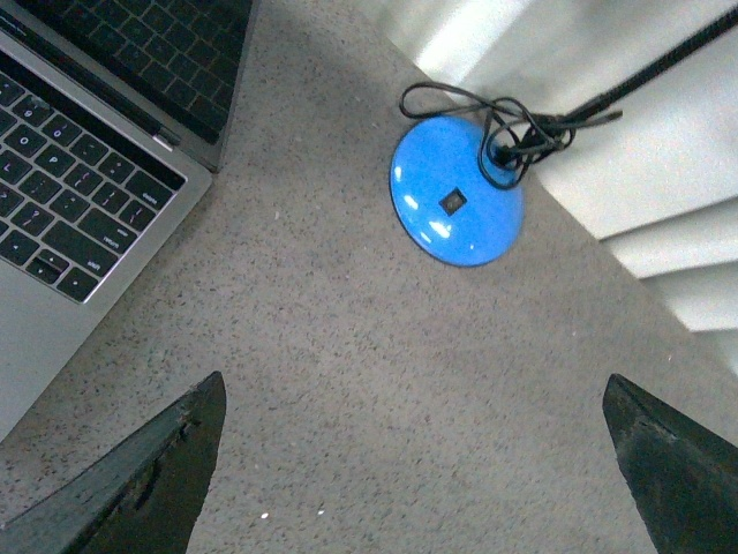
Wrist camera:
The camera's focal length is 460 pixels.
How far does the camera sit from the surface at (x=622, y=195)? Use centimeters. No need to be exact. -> 42 cm
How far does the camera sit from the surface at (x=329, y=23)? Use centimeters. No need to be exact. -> 39 cm
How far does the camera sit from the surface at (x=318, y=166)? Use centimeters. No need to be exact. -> 37 cm
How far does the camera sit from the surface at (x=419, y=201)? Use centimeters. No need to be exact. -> 38 cm
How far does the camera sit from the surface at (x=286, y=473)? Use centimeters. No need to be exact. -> 32 cm
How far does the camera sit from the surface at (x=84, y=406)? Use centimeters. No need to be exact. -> 27 cm
